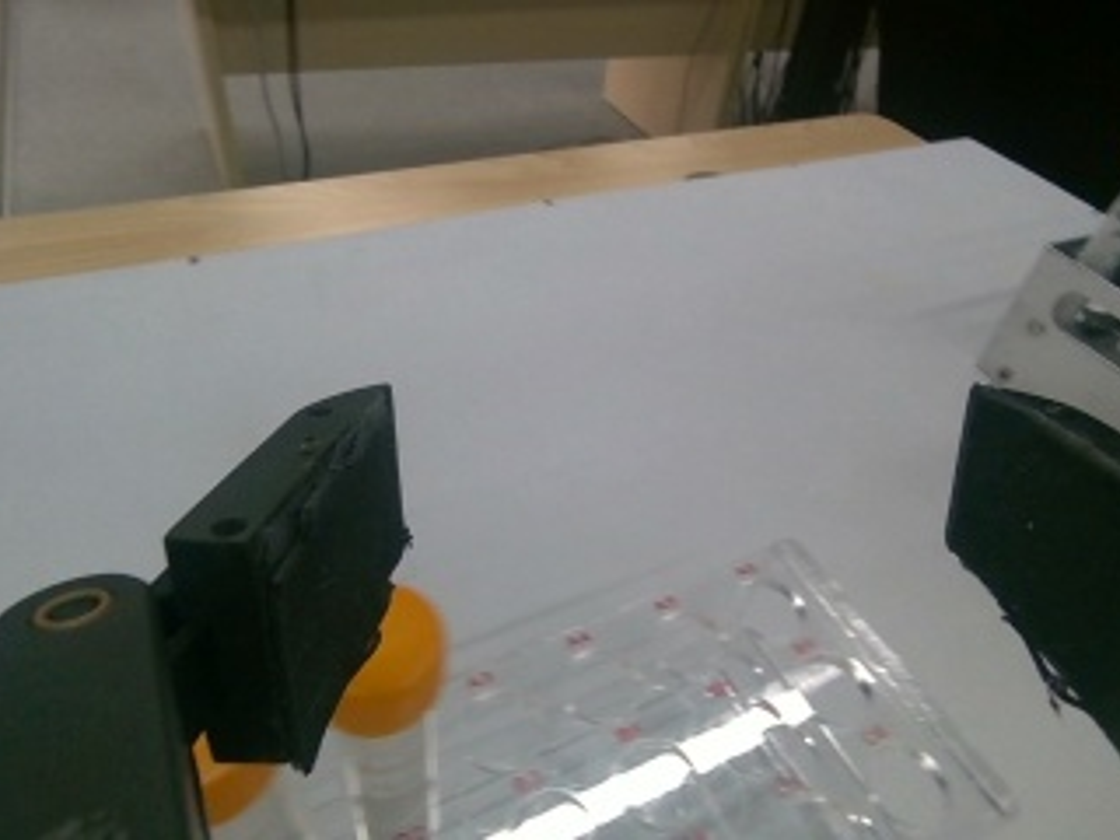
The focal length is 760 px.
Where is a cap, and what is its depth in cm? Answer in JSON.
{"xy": [390, 694], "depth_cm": 11.3}
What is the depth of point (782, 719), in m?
0.17
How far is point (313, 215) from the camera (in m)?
0.46
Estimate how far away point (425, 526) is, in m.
0.28
